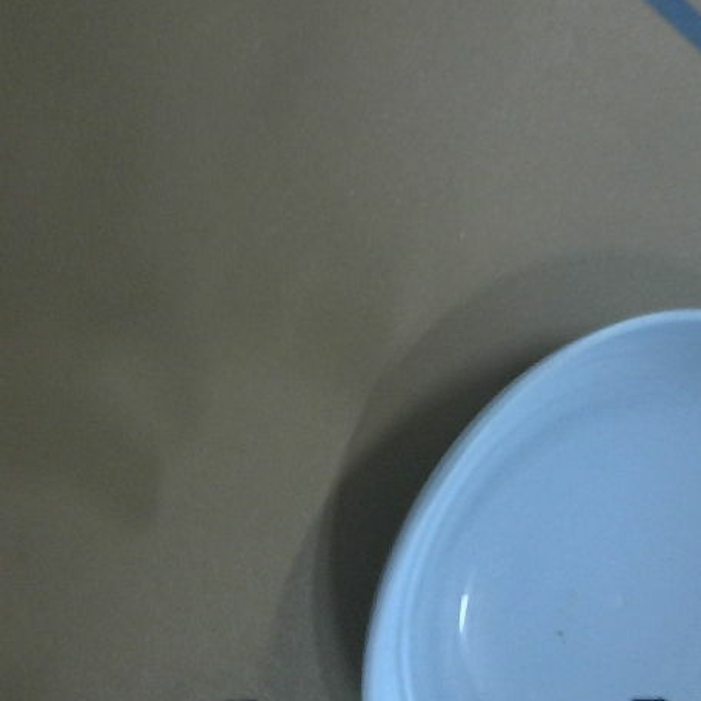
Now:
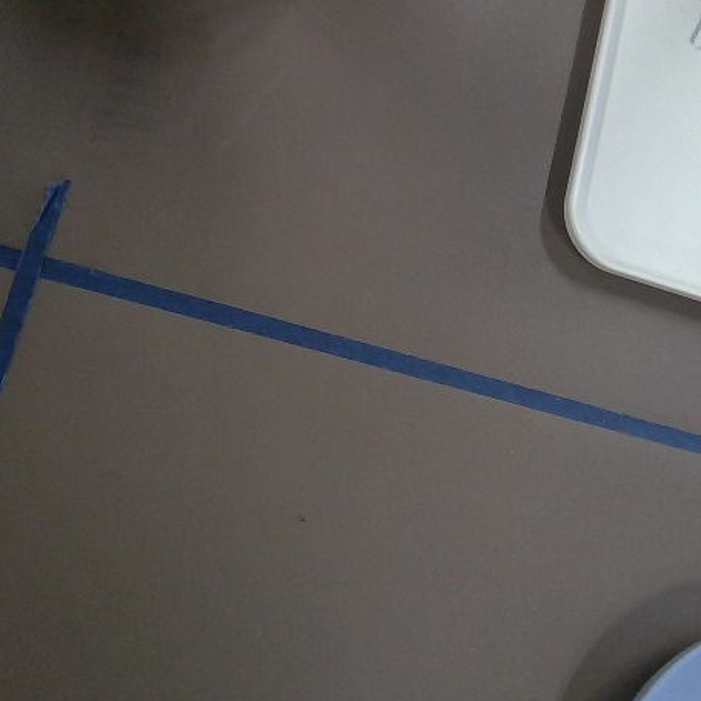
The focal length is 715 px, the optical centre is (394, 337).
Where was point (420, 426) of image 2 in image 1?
out of view
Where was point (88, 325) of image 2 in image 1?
out of view
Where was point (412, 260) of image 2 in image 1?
out of view
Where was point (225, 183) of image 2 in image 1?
out of view
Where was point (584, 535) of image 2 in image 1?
[511, 113]
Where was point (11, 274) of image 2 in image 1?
out of view
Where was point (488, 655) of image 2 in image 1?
[295, 242]
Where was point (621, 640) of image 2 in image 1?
[518, 299]
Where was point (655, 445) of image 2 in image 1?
[660, 20]
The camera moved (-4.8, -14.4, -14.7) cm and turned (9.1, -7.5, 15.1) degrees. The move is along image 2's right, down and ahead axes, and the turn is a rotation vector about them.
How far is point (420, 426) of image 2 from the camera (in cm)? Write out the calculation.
In image 1: out of view, so can't triangulate
Depth ~ 35.0 cm
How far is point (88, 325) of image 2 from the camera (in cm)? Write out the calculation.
In image 1: out of view, so can't triangulate
Depth ~ 32.0 cm
